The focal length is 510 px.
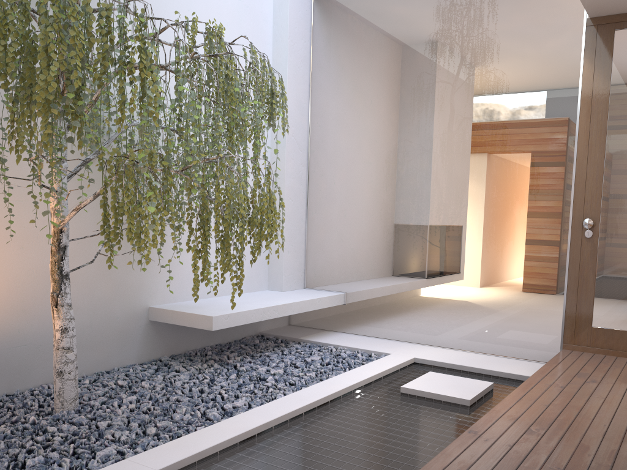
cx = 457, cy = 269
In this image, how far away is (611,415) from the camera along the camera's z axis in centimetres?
261

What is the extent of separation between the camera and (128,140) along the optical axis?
133 inches

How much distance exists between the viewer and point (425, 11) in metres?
4.32

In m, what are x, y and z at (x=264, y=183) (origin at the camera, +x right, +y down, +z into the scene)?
(-1.03, -0.45, 2.71)

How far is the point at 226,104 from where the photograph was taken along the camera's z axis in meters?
2.91

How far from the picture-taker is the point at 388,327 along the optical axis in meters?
4.68

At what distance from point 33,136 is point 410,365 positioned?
108 inches

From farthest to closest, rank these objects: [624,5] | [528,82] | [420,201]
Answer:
[420,201] → [528,82] → [624,5]

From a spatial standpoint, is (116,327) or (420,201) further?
(420,201)

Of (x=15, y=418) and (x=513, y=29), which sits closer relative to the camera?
(x=15, y=418)

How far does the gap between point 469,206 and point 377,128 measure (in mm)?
1162

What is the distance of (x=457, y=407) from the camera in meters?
3.17

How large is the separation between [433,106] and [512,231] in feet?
4.19

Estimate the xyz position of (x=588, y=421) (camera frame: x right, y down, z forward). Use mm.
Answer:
(650, 743, 2525)

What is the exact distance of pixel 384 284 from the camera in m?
4.67

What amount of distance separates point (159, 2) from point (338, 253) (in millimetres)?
2365

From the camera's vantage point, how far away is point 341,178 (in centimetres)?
480

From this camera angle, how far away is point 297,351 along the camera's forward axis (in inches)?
168

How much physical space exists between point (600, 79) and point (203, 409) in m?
3.38

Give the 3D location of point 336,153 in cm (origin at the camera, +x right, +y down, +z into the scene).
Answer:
(-116, -108, 481)

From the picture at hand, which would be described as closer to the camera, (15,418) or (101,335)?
(15,418)

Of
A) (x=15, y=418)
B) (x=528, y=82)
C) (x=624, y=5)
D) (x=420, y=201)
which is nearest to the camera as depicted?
(x=15, y=418)

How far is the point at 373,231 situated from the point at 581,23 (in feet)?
7.83
